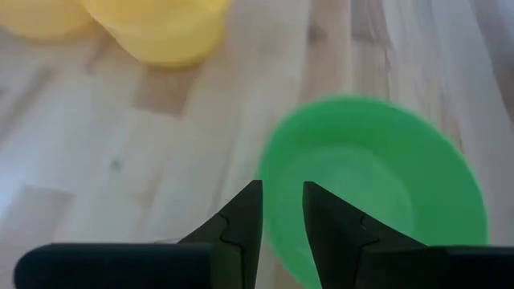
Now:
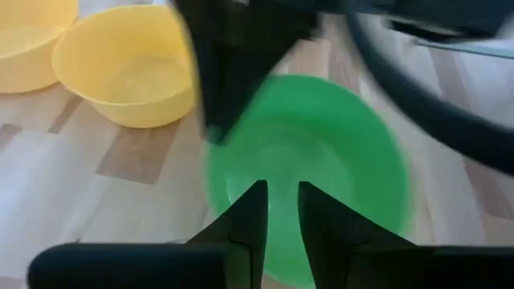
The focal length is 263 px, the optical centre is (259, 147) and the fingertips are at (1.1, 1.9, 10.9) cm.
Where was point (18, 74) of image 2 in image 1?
[50, 15]
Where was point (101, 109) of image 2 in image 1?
[126, 44]
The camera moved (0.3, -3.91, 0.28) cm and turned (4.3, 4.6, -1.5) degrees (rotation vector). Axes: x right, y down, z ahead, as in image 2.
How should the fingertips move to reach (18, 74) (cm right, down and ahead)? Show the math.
In image 1: (50, 15)
Lens distortion: small
Corrected for the turn = (50, 15) rotated by (-4.3, -4.6, 1.5) degrees = (25, 25)
Shift in y = 25 - 74 = -49 px
Pixels from centre = 25 - 147 = -122 px
Depth = (focal length * move down - pixels from centre * move ahead) / shift = (263 * (-3.91) - (-122) * 0.28) / (-49) = (-1028.33 - (-34.16)) / (-49) = -994.17 / (-49) = 20.3 cm
Right of the camera ~ -18.9 cm
Down from the camera ~ -5.8 cm
Offset = (right, down, depth) - fingertips = (-18.9, -5.8, 20.3) - (1.1, 1.9, 10.9) = (-20.0, -7.7, 9.4) cm
Would the fingertips close on that exact spot? no
